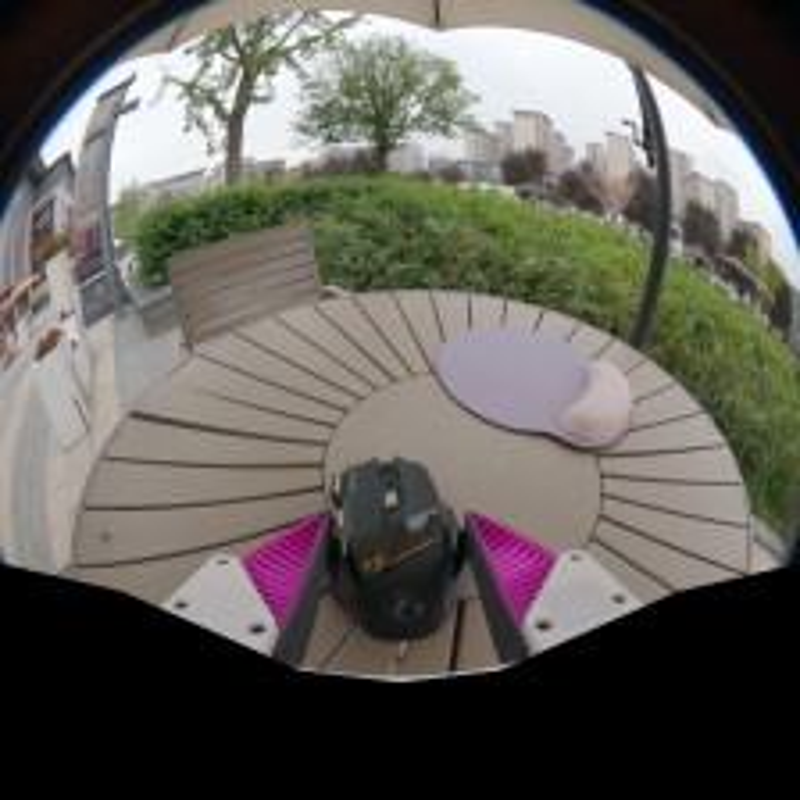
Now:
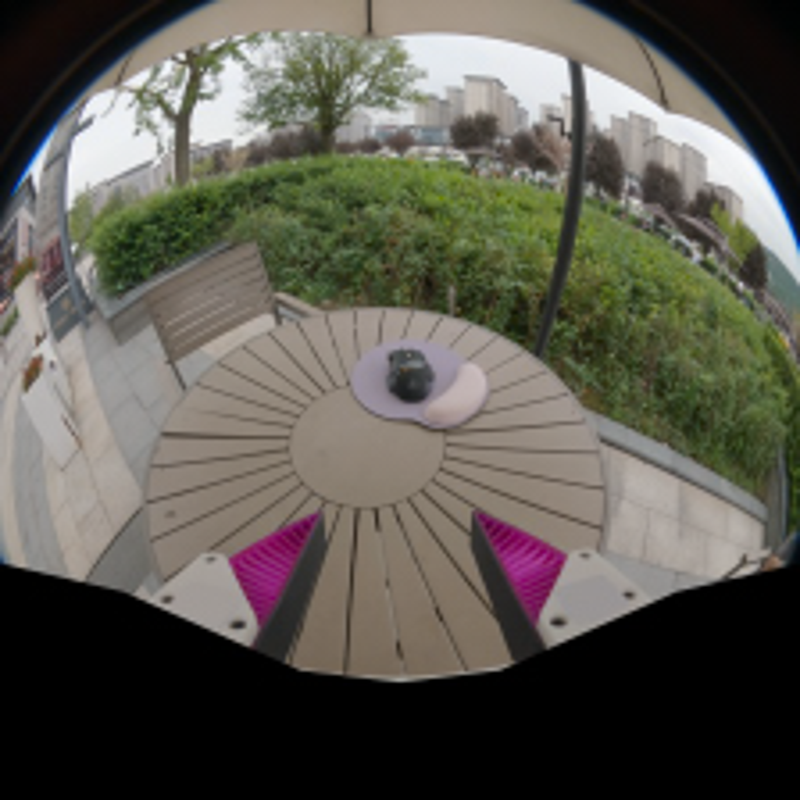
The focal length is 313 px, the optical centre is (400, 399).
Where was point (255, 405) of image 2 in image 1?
[278, 388]
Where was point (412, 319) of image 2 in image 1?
[507, 308]
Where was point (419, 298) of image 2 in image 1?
hidden
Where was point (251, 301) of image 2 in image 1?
[295, 290]
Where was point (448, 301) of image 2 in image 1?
hidden
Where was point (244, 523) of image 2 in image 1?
hidden
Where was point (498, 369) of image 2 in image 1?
[628, 376]
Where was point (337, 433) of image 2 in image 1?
[419, 445]
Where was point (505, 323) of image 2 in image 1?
hidden
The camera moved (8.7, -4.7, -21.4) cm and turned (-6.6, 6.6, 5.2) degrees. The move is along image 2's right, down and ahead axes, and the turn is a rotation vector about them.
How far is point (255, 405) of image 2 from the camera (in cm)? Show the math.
In image 1: (278, 388)
Lens distortion: too large to triangulate
Depth by eye: about 52.4 cm
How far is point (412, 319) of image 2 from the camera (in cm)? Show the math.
In image 1: (507, 308)
Lens distortion: too large to triangulate
Depth by eye: about 73.4 cm
